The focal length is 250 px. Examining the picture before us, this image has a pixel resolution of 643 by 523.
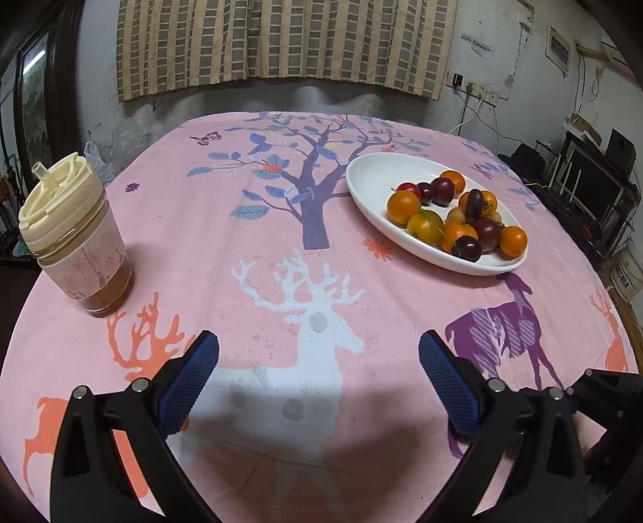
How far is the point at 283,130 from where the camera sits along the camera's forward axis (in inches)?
17.90

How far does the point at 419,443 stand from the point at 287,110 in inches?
44.65

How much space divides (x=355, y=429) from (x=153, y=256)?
8.86 inches

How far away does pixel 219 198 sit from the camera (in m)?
0.271

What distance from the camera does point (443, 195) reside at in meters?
0.293

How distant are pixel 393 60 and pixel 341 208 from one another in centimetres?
82.9

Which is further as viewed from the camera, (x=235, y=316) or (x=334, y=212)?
(x=334, y=212)

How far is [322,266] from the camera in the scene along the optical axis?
21.5cm

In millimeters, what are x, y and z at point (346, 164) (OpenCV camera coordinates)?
(45, -157, 365)

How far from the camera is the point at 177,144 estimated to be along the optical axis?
0.385 meters

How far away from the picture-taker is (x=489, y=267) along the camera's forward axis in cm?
18.3

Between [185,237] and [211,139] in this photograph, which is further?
[211,139]

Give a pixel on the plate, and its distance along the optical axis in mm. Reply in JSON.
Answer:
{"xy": [370, 169], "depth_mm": 323}

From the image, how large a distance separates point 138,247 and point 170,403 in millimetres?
209

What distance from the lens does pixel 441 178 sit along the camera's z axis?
0.964ft

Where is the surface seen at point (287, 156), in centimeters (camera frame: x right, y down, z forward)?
(-4.9, -17.2, 36.6)

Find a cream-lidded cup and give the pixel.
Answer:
(76, 241)

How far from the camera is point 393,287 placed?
0.670 ft

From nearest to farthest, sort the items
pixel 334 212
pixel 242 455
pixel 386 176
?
pixel 242 455, pixel 334 212, pixel 386 176
